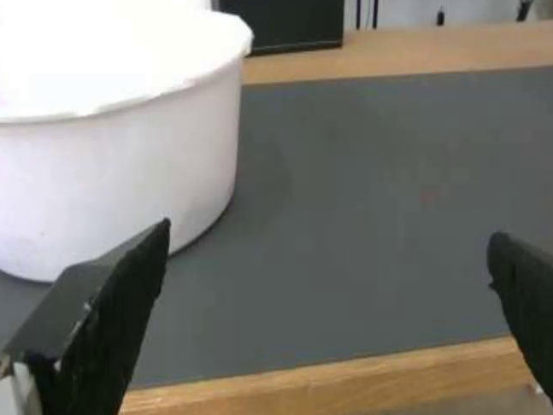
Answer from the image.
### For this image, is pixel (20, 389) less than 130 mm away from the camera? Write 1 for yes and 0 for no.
1

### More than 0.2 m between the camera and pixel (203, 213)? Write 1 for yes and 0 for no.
1

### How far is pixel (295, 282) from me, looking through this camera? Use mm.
about 258 mm

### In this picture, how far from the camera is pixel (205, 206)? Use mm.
about 277 mm

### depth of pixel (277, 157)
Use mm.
about 384 mm

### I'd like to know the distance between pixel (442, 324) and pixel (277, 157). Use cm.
about 19.8 cm

